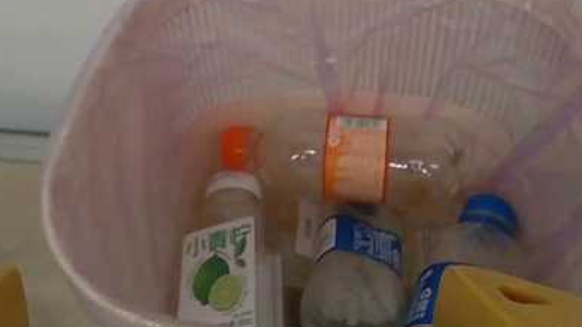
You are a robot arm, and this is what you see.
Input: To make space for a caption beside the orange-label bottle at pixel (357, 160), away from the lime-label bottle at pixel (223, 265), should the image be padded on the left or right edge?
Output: right
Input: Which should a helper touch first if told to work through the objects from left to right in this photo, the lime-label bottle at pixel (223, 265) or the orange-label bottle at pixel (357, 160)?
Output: the lime-label bottle
